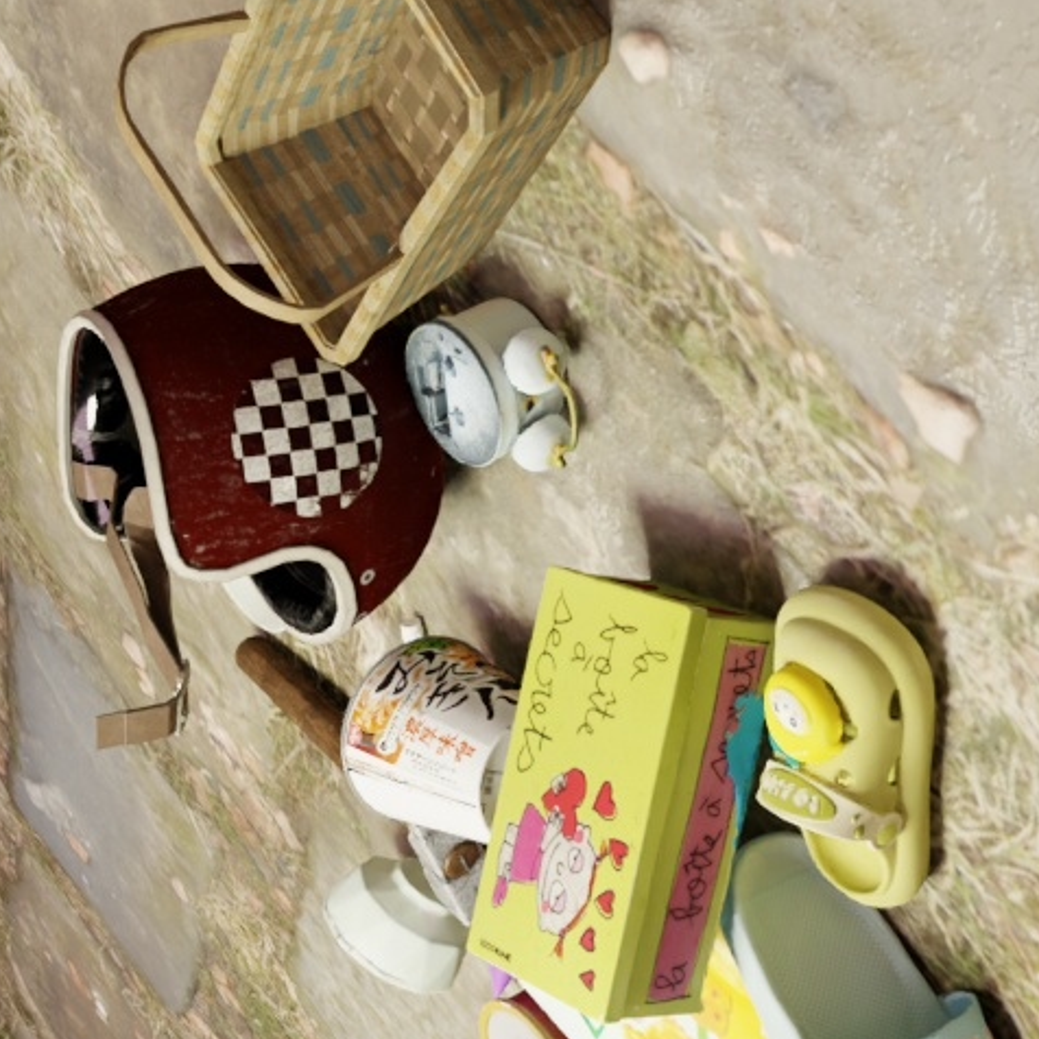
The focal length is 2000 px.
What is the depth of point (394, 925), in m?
1.457
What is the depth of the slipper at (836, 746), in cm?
98.8
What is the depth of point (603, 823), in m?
1.018
